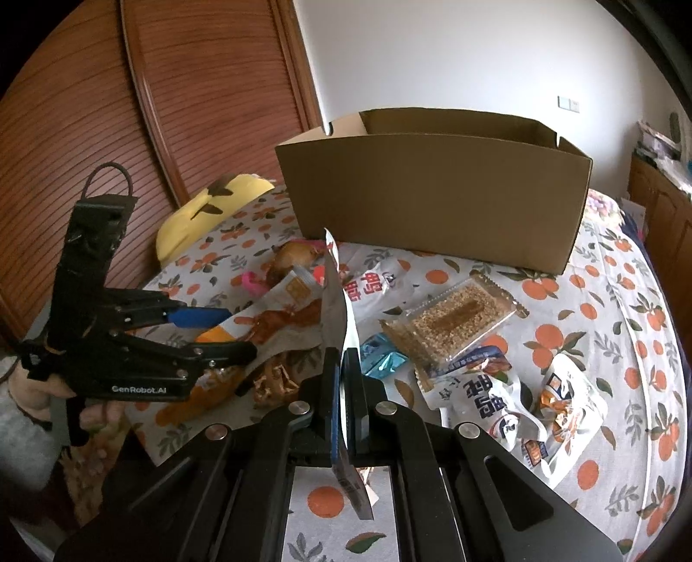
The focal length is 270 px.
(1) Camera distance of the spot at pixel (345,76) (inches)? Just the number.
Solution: 63.7
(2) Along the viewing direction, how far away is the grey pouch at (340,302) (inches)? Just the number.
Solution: 5.3
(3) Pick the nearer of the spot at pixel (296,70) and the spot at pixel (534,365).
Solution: spot at pixel (534,365)
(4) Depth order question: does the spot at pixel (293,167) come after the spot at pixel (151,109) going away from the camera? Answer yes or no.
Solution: no
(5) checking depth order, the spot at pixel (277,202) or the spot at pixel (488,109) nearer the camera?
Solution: spot at pixel (277,202)
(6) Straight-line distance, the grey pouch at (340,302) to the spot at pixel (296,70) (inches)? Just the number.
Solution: 50.1
